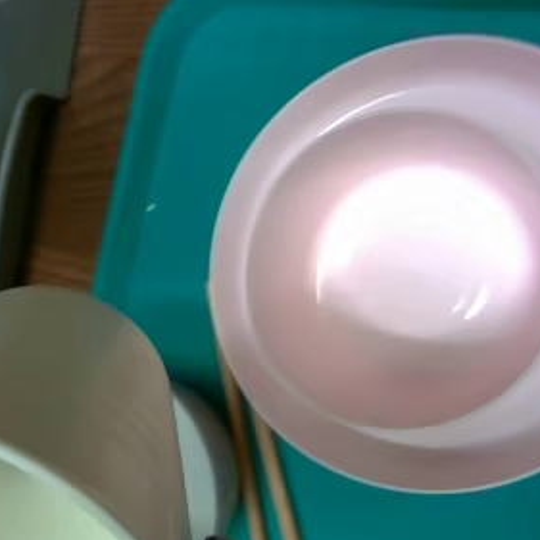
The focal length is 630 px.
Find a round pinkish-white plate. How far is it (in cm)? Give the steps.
Pixel: (452, 245)
Endpoints: (449, 37), (449, 490)
Apparent size = 490 - 37 = 453 px
Physical size ≈ 18.4 cm
Distance from the camera = focal length × physical size / apparent size = 630 × 18.4 / 453 = 25.6 cm
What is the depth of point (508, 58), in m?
0.24
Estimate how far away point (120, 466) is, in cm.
8.0
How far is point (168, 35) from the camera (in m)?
0.33
